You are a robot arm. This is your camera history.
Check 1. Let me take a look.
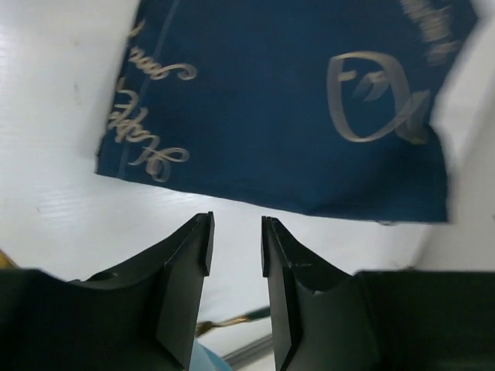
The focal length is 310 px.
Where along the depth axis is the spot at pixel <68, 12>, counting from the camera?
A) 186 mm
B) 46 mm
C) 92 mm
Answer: A
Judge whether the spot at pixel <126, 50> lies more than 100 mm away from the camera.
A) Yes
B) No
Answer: A
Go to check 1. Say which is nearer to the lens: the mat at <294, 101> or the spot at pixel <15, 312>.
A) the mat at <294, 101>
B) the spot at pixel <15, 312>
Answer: B
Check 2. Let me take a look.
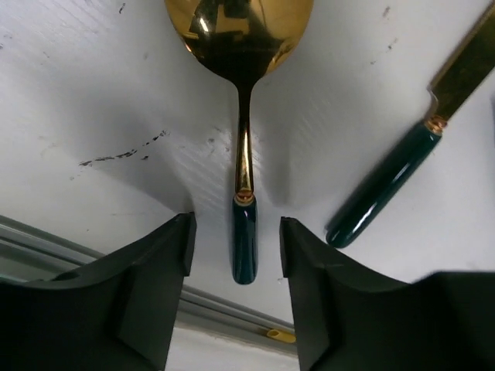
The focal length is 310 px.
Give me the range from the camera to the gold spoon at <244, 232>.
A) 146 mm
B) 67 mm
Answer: A
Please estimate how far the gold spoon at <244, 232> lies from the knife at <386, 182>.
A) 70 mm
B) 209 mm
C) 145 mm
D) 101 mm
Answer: A
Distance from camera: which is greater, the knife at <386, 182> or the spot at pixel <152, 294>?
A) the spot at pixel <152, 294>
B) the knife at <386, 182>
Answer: B
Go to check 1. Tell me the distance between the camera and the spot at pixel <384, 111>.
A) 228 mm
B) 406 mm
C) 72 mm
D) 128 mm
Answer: B
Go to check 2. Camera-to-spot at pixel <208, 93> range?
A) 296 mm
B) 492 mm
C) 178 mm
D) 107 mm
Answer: D
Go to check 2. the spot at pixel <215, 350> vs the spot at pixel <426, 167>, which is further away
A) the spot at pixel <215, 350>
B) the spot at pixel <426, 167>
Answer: A
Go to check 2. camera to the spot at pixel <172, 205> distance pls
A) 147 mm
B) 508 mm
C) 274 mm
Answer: A
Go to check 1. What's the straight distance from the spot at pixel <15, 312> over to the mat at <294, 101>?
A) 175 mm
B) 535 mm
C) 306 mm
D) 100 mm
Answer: C
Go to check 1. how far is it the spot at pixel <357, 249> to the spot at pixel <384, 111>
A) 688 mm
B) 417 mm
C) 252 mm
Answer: C
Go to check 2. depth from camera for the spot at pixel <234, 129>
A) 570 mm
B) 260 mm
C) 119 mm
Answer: C
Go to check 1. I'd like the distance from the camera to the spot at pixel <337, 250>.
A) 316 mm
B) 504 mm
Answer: B
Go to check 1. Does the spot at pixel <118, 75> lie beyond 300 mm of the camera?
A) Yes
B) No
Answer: B
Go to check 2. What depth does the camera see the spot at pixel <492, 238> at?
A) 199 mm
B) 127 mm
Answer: A
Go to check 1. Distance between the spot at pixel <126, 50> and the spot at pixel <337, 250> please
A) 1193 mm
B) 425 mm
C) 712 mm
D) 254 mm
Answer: B
